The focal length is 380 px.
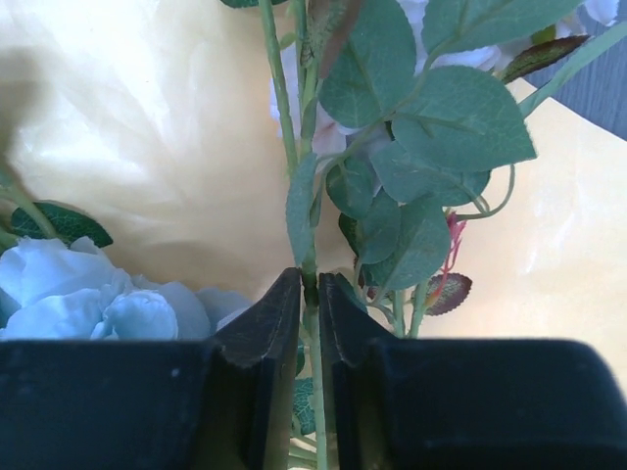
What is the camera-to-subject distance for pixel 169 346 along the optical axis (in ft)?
0.113

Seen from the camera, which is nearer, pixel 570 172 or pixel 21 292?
pixel 21 292

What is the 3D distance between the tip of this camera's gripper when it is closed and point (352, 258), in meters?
0.041

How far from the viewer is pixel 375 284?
0.159 m

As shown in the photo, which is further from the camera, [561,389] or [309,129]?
[309,129]

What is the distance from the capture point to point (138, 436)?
29 mm

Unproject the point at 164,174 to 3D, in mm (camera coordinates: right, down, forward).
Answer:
(-59, -23, 150)

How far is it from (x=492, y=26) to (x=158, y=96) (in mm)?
114

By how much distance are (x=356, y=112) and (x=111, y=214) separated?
10.2cm

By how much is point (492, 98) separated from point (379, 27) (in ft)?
0.130

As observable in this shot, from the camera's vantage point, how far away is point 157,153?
147 millimetres

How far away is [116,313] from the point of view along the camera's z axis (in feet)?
0.391

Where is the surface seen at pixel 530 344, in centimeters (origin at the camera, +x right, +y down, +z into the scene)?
(2.0, 1.0, 3.5)

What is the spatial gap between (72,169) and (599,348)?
1.009 ft

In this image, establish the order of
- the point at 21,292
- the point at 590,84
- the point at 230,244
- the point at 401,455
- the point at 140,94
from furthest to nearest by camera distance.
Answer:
the point at 590,84
the point at 230,244
the point at 140,94
the point at 21,292
the point at 401,455

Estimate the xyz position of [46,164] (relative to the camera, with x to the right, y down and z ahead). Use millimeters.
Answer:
(-97, -26, 137)

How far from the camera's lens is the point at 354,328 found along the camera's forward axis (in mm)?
89

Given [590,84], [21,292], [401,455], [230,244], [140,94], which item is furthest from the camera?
[590,84]

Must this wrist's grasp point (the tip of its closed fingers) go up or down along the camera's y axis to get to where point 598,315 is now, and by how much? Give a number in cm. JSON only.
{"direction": "down", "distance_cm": 3.2}

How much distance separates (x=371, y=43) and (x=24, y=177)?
0.129 meters

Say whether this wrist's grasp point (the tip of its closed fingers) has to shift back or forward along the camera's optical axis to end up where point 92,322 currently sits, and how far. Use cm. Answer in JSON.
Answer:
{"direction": "back", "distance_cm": 3.4}

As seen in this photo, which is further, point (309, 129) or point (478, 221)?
point (478, 221)

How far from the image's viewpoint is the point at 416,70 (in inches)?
4.77

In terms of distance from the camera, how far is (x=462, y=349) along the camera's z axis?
34 mm

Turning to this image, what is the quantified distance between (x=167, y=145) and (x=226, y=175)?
0.025 metres

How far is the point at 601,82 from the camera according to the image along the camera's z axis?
0.643 ft

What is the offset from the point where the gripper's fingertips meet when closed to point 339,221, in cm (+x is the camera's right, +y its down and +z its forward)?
(1.3, -2.4, 1.8)
